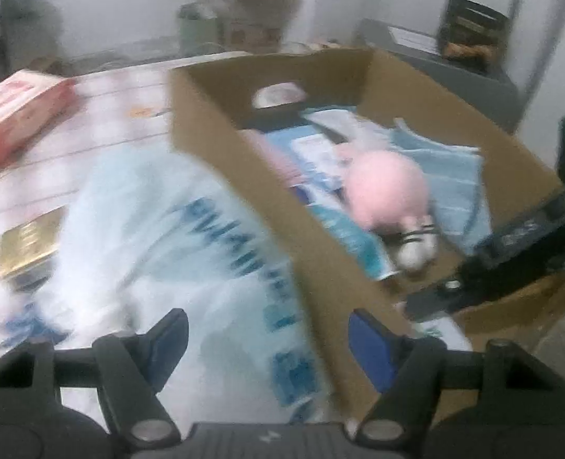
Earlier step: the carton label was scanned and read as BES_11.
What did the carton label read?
The carton label read BES_11.
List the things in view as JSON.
["open cardboard box", "pink plush toy", "pale blue plastic pack", "checked cloth", "small gold box", "red and white box", "black gripper"]
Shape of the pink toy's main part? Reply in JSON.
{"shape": "round"}
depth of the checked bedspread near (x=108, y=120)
Maybe 0.473 meters.
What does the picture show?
An open cardboard box holding a pink plush toy and blue and white packs sits beside a large pale blue plastic pack on a checked cloth, with black gripper parts in view.
